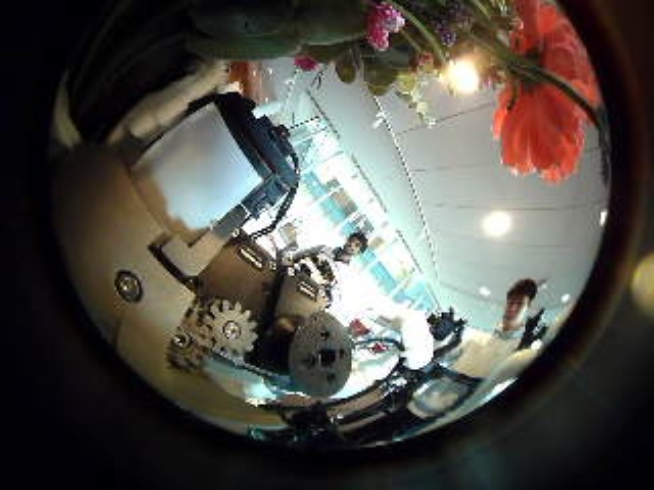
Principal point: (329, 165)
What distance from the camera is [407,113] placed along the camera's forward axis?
5.670ft

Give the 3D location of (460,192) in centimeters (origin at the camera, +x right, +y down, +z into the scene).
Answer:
(161.4, 33.3, 152.0)

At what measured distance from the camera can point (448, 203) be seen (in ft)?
5.678

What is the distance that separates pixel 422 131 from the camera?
1.677 metres

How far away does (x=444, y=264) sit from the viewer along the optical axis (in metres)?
2.143

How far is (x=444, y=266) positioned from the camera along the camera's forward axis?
84.85 inches

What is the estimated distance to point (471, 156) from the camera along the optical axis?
126.1cm

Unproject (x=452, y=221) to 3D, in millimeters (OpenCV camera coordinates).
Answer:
(1759, 796, 1758)

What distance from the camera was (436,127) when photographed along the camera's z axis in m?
1.494

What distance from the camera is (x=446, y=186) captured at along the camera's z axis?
5.499 ft

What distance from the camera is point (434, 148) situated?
64.11 inches
